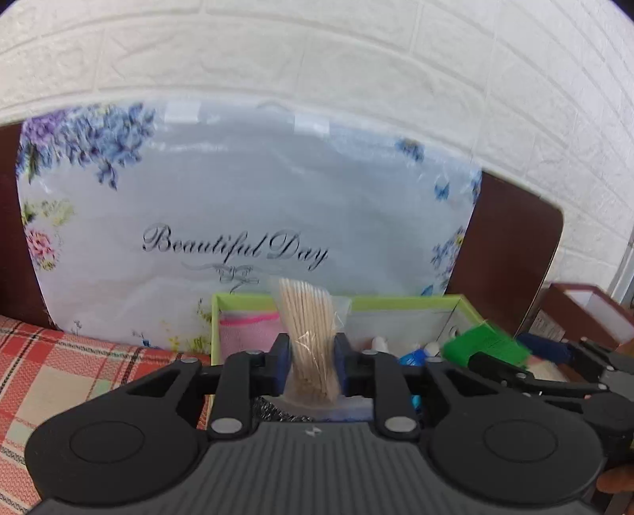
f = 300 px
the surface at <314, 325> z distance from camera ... 15.5 cm
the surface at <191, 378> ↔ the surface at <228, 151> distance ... 18.9 cm
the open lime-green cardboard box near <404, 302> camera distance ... 30.2 cm
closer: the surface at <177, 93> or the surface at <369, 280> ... the surface at <177, 93>
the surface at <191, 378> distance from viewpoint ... 8.1 cm
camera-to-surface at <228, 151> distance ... 21.7 cm
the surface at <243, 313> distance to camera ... 26.0 cm
